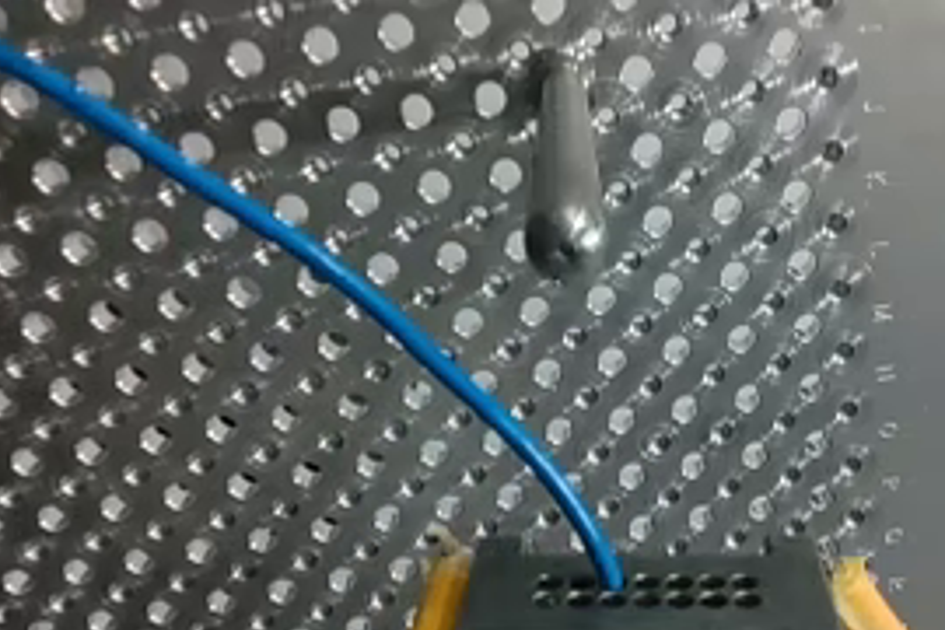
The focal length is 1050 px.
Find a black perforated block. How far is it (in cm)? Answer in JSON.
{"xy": [652, 617], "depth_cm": 11.2}
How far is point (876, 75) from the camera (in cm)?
28.7
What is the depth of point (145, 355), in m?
0.309
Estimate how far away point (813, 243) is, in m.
0.306
